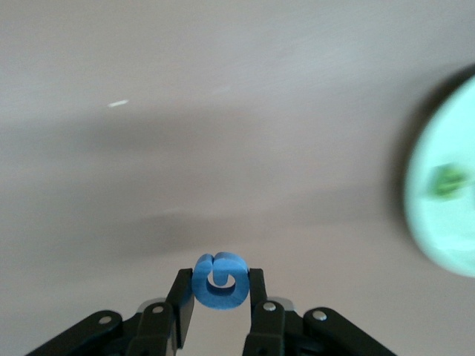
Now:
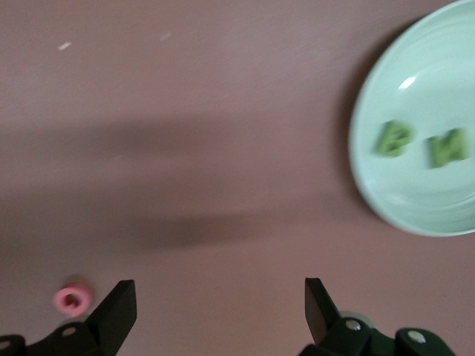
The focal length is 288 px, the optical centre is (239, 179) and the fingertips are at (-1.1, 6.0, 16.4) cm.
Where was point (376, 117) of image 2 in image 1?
[431, 161]
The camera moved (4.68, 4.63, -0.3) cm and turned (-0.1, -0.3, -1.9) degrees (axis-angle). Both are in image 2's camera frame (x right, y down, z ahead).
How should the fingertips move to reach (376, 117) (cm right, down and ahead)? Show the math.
In image 1: (431, 161)
Lens distortion: small
With the camera's turn undone = (431, 161) rotated by (0.1, 0.3, 1.9) degrees = (434, 167)
Shift in x = 434 - 376 = 58 px
Pixels from centre = 434 - 239 = 195 px
Depth = (focal length * move right - pixels from centre * move ahead) / shift = (288 * 4.68 - 195 * (-0.3)) / 58 = (1347.84 - (-58.5)) / 58 = 1406.34 / 58 = 24.2 cm
Right of the camera = (x - centre x) * depth / focal length = (376 - 239) * 24.2 / 288 = 11.5 cm
Down from the camera = (y - centre y) * depth / focal length = (117 - 179) * 24.2 / 288 = -5.2 cm
Offset = (right, down, depth) - fingertips = (11.5, -5.2, 24.2) - (-1.1, 6.0, 16.4) = (12.6, -11.2, 7.8) cm
Between the fingers? no
